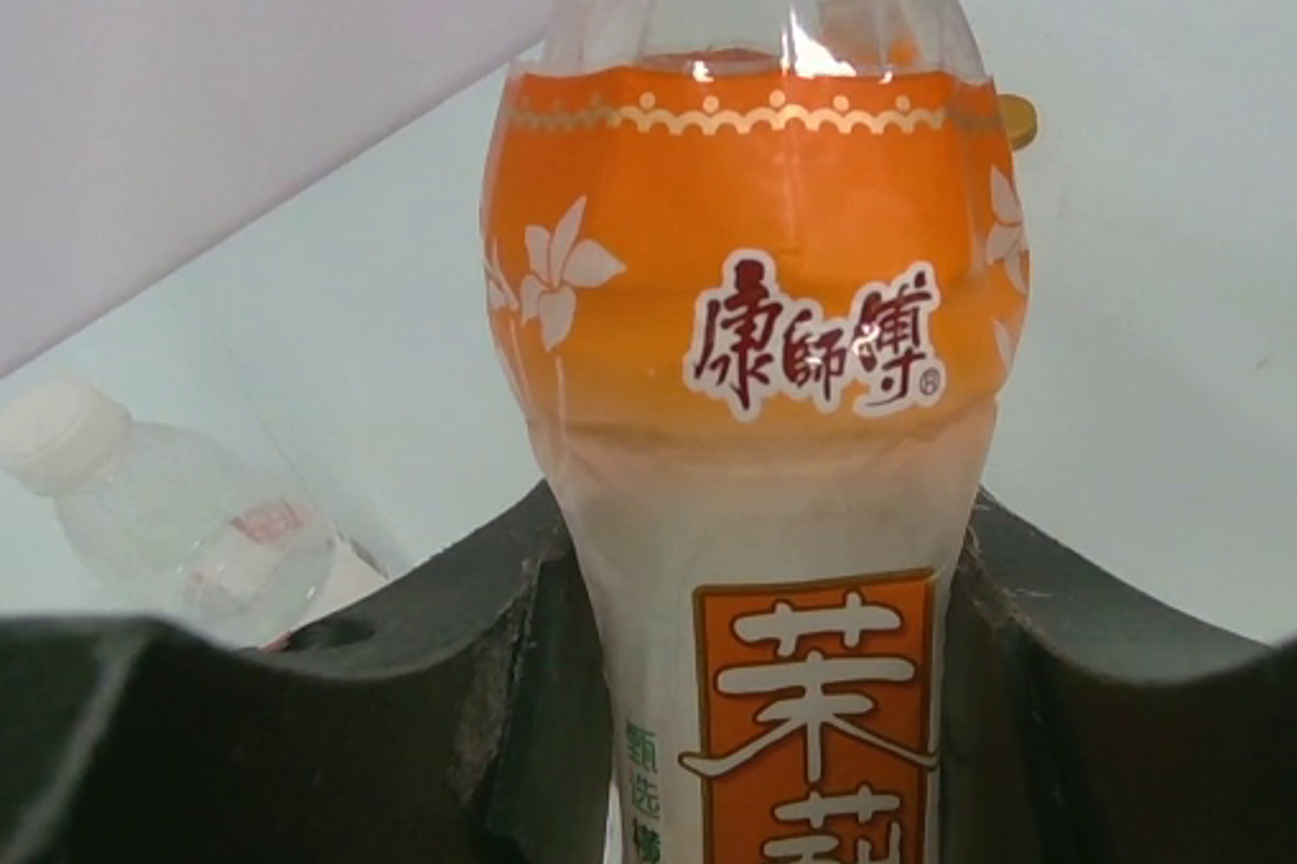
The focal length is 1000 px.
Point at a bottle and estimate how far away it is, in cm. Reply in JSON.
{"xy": [755, 225], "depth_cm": 8.2}
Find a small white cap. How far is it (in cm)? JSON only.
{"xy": [64, 429], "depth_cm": 29.3}
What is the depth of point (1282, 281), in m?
0.508
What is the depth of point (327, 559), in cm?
38.5
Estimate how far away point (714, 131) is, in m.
0.082
